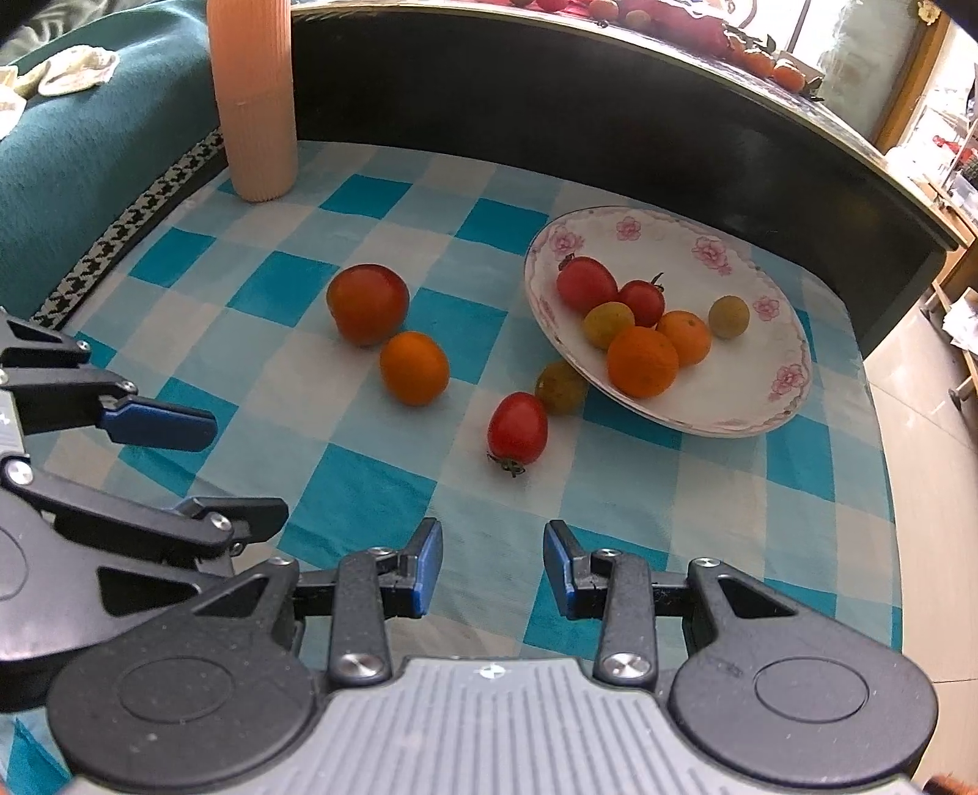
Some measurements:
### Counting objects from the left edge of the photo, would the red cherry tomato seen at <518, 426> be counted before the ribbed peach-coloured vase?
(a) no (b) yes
(a) no

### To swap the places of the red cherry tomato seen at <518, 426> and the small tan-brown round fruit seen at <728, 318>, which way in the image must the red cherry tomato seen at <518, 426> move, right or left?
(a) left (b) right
(b) right

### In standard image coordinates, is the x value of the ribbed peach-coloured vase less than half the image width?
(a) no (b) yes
(b) yes

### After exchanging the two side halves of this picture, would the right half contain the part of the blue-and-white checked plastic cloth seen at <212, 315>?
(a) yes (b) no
(a) yes

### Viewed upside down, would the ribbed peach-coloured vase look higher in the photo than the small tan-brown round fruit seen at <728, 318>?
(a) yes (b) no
(b) no

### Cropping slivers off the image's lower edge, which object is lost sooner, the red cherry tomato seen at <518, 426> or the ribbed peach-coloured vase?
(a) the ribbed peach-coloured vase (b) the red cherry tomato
(b) the red cherry tomato

